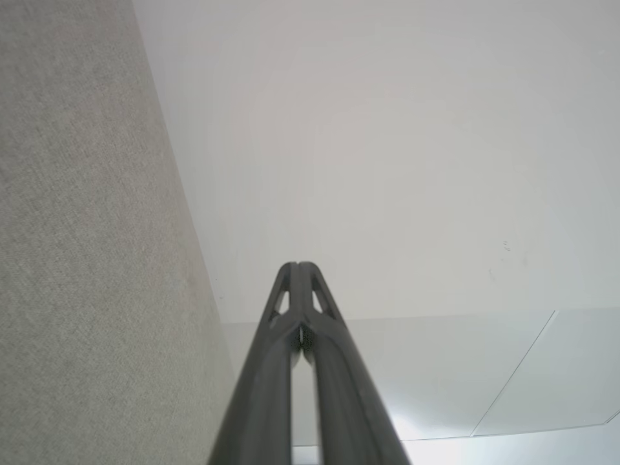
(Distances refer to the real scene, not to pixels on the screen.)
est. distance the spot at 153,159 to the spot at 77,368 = 0.189 metres
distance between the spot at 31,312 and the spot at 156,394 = 0.155 metres
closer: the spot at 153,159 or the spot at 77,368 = The spot at 77,368
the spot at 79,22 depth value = 0.207 metres
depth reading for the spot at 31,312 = 0.160 metres
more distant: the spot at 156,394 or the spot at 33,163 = The spot at 156,394
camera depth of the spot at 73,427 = 0.183 metres
